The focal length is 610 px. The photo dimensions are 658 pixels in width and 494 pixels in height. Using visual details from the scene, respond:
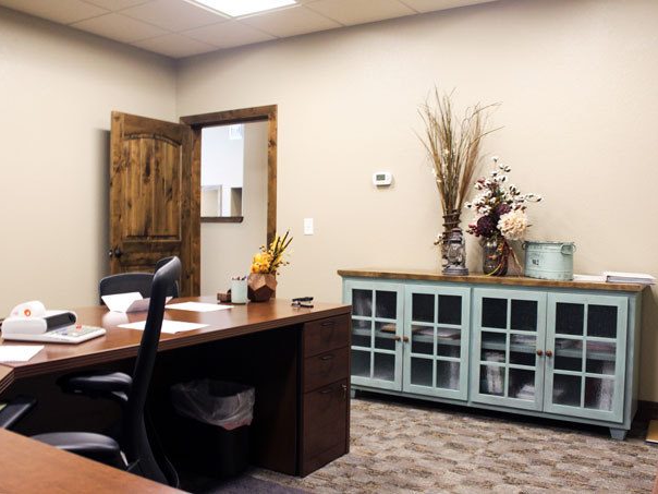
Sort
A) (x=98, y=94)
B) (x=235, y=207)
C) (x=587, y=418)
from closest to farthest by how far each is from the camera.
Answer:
(x=587, y=418) → (x=98, y=94) → (x=235, y=207)

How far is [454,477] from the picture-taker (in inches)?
100

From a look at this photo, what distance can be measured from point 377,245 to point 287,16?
5.36ft

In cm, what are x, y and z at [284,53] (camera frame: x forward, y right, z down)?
(455, -33, -143)

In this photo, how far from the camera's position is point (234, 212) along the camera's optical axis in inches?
273

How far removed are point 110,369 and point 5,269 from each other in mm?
2129

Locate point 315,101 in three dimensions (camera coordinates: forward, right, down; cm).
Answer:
(442, -10, -105)

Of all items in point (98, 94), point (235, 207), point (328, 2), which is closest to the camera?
point (328, 2)

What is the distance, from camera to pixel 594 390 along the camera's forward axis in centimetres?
313

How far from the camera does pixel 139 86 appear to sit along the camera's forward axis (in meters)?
4.81

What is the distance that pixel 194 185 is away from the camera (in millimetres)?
5043

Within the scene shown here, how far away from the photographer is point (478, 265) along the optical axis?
385 centimetres

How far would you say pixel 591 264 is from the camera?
3507 millimetres

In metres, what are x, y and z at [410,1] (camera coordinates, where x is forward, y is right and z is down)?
(3.75, 0.49, -1.50)

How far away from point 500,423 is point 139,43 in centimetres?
368

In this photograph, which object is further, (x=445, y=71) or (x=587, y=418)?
(x=445, y=71)

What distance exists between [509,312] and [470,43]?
67.2 inches

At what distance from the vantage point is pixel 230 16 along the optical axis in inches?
159

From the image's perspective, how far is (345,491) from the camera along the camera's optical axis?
2.38 m

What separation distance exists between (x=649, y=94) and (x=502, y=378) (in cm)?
174

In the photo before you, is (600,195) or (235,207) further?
(235,207)

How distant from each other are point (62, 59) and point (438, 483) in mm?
3678

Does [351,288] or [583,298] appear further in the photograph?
[351,288]
